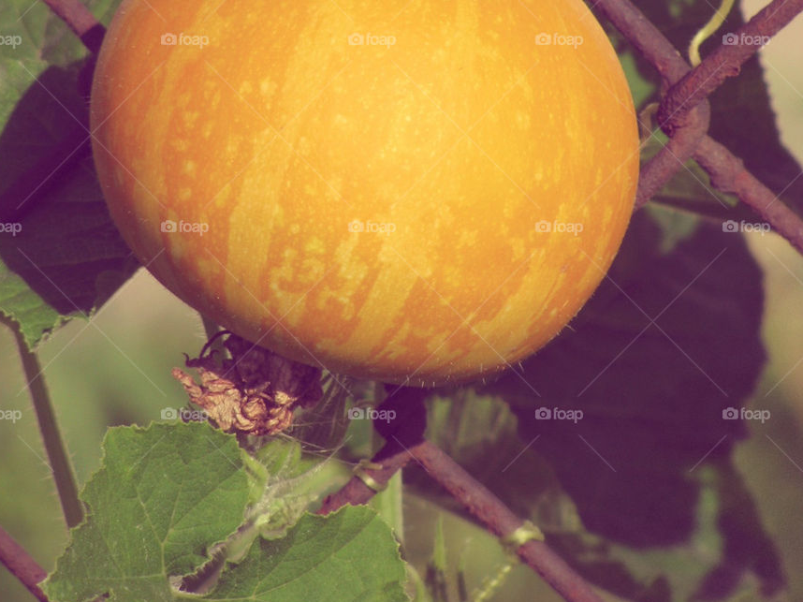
For the green leaf located at 638,425, the width is 9.3 centimetres.
Lengthwise, the dried flower remnant comes in at around 3.0 centimetres.
The distance from the camera to the dried flower remnant comes out to 34.5 centimetres.
